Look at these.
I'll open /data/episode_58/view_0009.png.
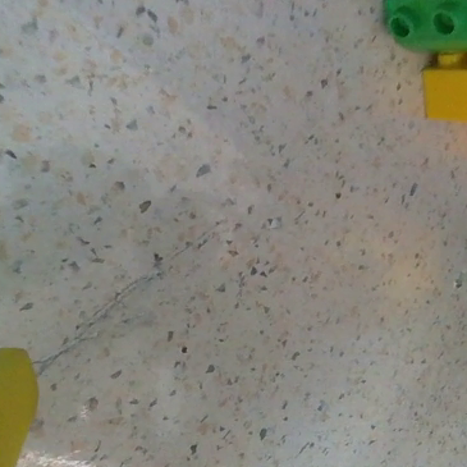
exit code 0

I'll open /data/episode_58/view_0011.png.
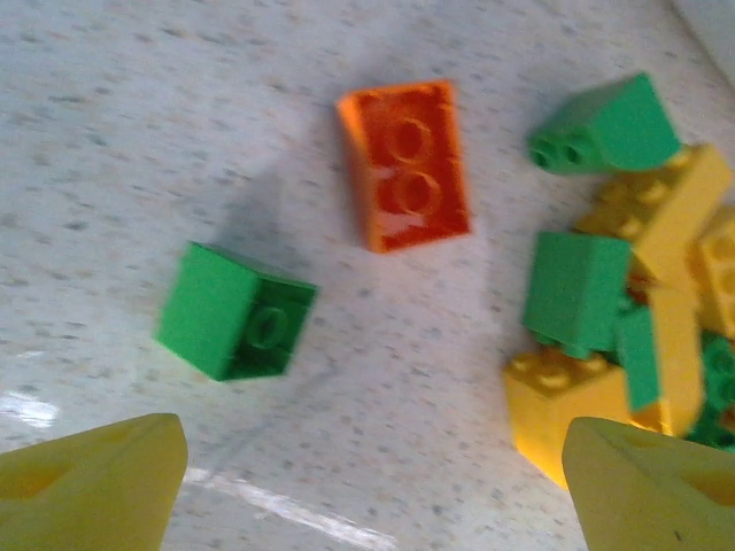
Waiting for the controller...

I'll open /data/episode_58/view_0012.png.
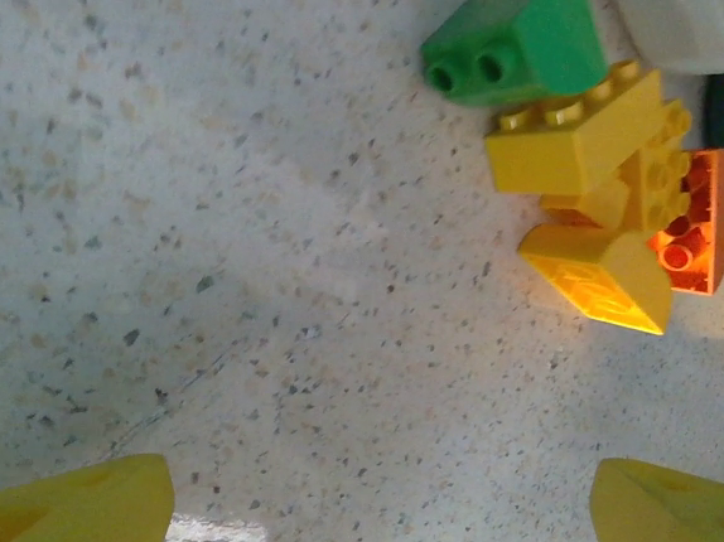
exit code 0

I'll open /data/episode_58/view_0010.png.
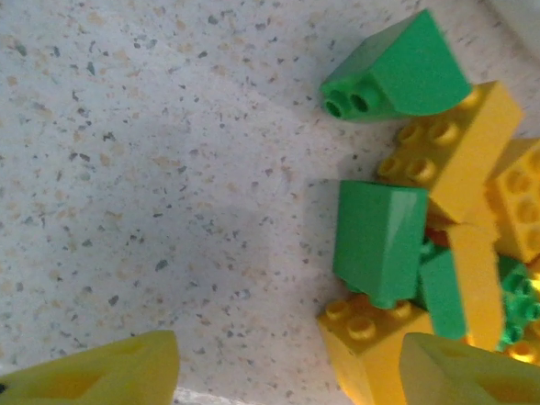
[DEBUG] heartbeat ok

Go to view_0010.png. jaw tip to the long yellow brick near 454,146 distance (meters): 0.087
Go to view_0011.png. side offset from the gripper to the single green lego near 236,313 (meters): left: 0.036
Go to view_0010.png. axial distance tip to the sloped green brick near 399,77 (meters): 0.047
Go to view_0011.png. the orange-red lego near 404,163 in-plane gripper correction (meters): right: 0.009 / up: 0.041
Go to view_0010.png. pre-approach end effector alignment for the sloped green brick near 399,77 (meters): right: 0.032 / up: 0.062
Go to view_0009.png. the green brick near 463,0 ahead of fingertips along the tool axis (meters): 0.086
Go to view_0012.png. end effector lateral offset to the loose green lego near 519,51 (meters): right: 0.031
